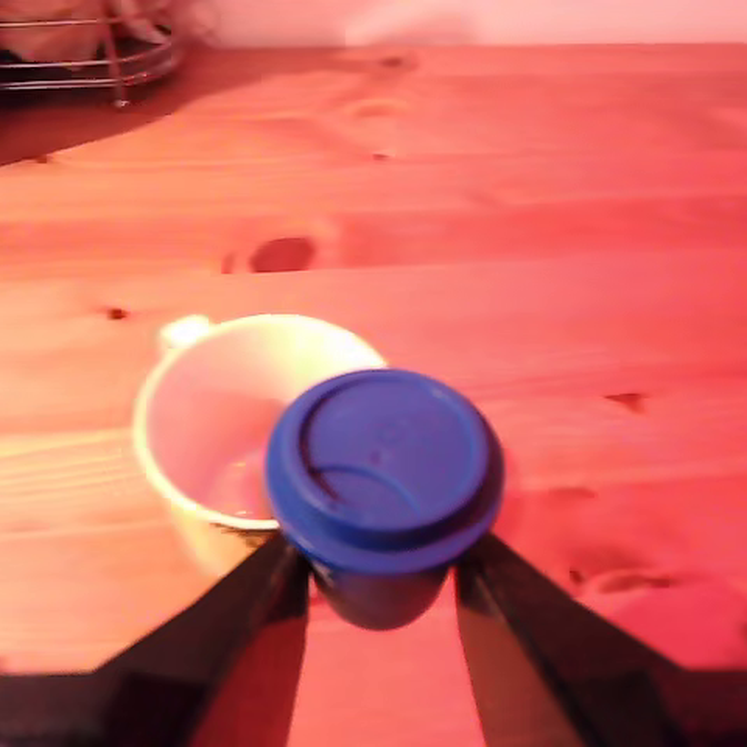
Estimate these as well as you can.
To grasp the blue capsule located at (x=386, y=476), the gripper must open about 31 mm.
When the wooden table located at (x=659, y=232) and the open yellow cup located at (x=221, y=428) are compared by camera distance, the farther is the wooden table.
